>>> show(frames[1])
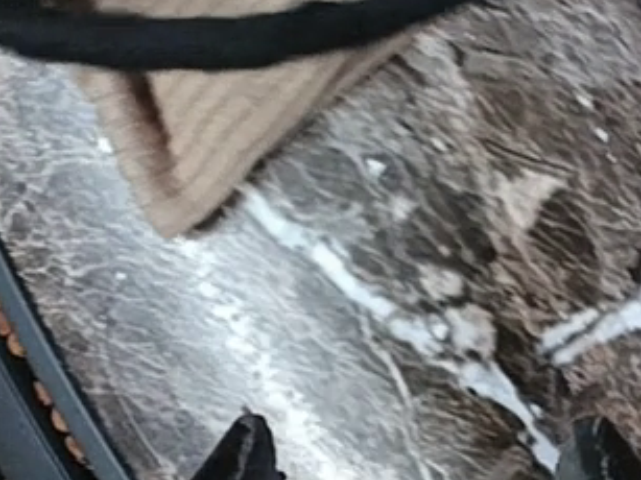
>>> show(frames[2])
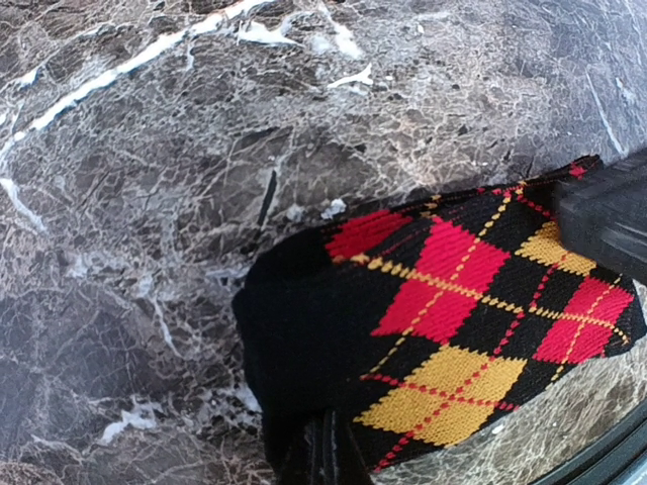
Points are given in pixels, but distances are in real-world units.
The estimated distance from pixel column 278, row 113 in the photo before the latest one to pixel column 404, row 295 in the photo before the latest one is 2 inches.
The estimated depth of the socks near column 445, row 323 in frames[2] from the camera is 4 inches.
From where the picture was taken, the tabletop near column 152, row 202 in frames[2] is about 4 inches away.
